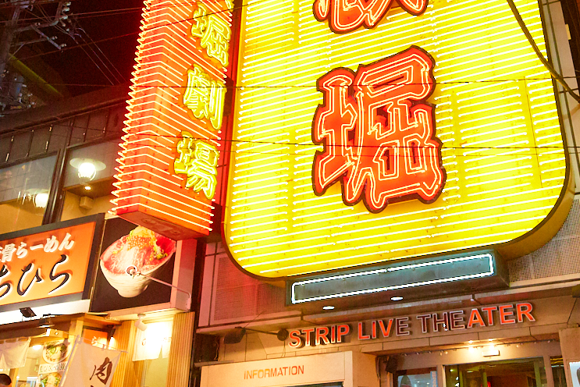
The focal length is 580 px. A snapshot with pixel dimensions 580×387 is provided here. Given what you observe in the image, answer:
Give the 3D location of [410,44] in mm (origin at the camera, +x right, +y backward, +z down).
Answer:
(2116, -9517, -2573)

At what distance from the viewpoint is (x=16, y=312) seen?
13590 millimetres

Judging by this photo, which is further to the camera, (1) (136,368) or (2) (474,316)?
(1) (136,368)

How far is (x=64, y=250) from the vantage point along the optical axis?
1325 centimetres

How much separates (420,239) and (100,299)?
673 centimetres

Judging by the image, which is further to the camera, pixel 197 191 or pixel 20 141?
pixel 20 141

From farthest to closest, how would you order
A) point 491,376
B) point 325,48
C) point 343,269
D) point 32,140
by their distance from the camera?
point 32,140, point 491,376, point 325,48, point 343,269

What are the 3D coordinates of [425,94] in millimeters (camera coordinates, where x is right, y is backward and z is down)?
(2204, -8842, -1585)

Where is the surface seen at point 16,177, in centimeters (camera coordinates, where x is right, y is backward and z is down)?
(-643, -1611, -47)

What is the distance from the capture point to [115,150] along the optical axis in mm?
13929

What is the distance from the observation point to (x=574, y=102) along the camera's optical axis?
8.11 meters

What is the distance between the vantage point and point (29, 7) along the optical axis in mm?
18302

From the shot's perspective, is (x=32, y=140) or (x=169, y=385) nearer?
(x=169, y=385)

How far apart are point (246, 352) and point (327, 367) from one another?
5.82 feet

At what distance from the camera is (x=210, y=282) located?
11.3 m

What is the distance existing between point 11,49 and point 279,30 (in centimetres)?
1124

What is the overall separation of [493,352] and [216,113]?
21.7 feet

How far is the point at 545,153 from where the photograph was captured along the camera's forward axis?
25.1 ft

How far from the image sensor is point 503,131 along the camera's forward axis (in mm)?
8104

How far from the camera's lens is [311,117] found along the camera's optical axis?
1018cm

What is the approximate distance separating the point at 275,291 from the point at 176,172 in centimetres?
262

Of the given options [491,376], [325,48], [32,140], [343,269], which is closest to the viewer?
[343,269]

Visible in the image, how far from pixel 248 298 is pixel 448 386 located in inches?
153
